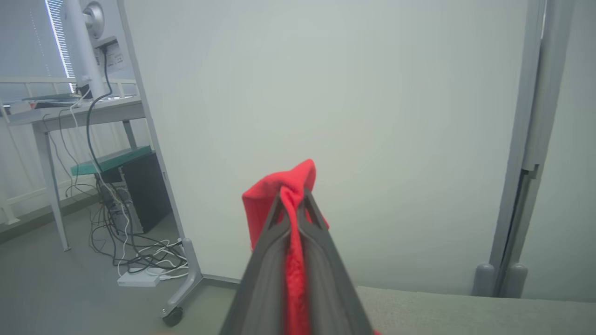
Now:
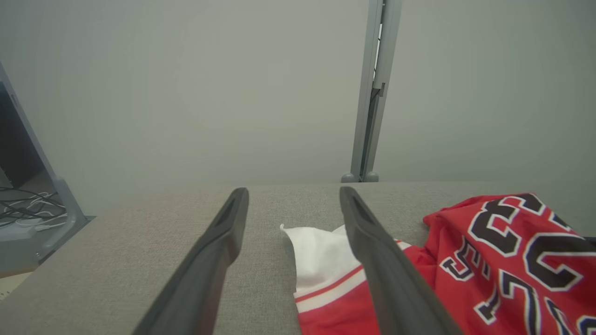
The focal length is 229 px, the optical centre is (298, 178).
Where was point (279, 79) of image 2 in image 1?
[406, 163]
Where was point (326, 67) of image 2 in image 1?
[463, 150]
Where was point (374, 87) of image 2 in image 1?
[524, 169]
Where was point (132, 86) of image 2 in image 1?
[260, 169]
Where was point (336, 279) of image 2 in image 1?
out of view
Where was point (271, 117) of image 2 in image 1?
[393, 200]
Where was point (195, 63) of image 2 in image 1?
[319, 150]
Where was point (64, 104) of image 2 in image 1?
[203, 182]
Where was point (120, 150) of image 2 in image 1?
[241, 222]
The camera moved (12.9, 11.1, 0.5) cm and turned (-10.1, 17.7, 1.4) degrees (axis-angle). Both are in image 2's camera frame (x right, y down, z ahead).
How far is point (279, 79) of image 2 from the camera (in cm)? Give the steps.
Match in image 1: (406, 163)
Lens distortion: small
With the camera's turn undone = (406, 163) rotated by (10.1, -17.7, -1.4) degrees = (329, 123)
Parallax in x = 329 - 279 = 50 px
Pixels from centre = 329 - 298 = 31 px
Depth = (focal length * move right - pixels from centre * move ahead) / parallax = (229 * 12.9 - 31 * 0.5) / 50 = (2954.1 - 15.5) / 50 = 2938.6 / 50 = 58.8 cm
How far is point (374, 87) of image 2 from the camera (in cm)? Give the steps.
Match in image 1: (524, 169)
Lens distortion: too large to triangulate
Depth: about 60.1 cm
